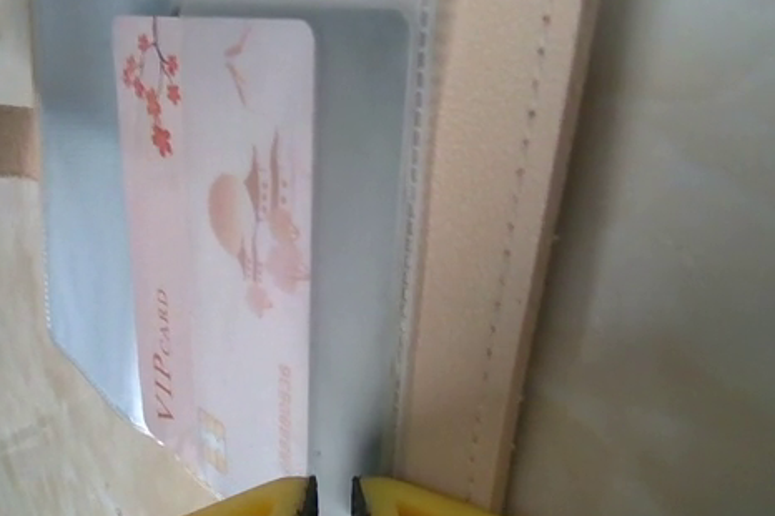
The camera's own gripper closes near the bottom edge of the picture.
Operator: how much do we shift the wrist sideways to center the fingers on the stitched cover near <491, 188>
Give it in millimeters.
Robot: 16 mm to the right
